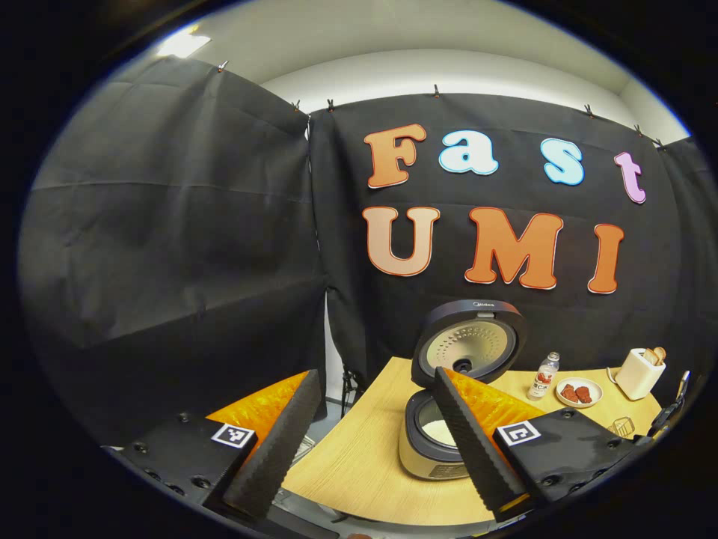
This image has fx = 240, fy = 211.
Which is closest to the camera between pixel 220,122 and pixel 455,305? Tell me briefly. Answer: That's pixel 455,305.
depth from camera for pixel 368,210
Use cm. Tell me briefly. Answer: 87.9cm.
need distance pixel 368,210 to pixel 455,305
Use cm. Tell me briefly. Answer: Best guess: 62.5cm.
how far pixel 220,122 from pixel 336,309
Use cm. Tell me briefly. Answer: That's roughly 95.1cm.
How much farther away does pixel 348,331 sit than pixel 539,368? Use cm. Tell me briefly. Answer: 56.9cm more distance.
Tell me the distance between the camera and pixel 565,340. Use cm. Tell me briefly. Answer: Approximately 61.0cm.
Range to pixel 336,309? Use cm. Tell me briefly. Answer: About 102.9cm.
